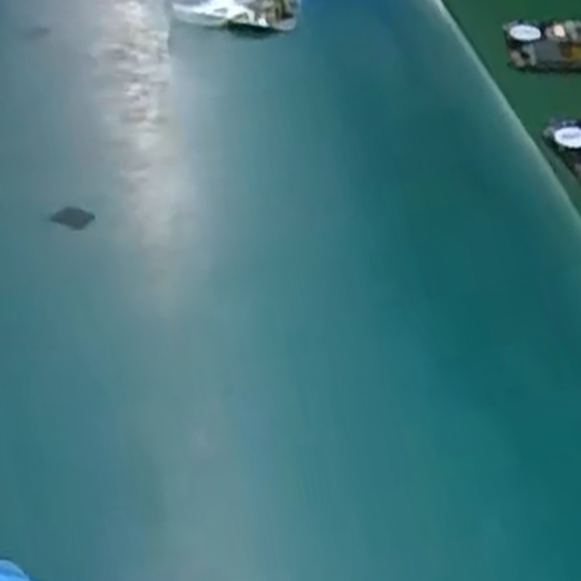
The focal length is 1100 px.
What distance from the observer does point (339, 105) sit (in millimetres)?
639

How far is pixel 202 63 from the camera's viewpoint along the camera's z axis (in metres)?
0.696

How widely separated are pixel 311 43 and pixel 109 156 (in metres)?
0.174

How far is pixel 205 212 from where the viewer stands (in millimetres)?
572

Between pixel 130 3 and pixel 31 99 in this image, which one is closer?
pixel 31 99

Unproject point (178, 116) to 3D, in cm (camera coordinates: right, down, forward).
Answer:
(-6.6, -10.2, 64.5)

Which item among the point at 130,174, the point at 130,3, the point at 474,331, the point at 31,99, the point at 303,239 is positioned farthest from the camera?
the point at 130,3

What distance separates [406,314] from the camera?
0.495 metres

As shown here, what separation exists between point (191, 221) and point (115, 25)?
228mm

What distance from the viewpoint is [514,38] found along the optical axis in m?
0.739

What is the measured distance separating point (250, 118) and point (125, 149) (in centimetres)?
7.5

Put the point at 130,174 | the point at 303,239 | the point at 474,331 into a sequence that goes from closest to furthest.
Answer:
1. the point at 474,331
2. the point at 303,239
3. the point at 130,174

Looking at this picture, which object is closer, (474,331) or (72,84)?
(474,331)

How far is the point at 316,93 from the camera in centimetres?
65.9

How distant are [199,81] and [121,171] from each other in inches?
4.20

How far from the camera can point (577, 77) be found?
707 millimetres

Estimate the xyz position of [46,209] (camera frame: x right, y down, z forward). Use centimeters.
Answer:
(-12.9, -4.3, 57.9)

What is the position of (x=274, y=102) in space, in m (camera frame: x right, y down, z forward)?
(-0.010, -0.113, 0.655)

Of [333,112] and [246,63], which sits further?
[246,63]

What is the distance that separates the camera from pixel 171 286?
0.524 metres

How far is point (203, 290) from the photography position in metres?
0.521

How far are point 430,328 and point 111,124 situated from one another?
0.256 meters

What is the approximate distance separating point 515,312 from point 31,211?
261 mm
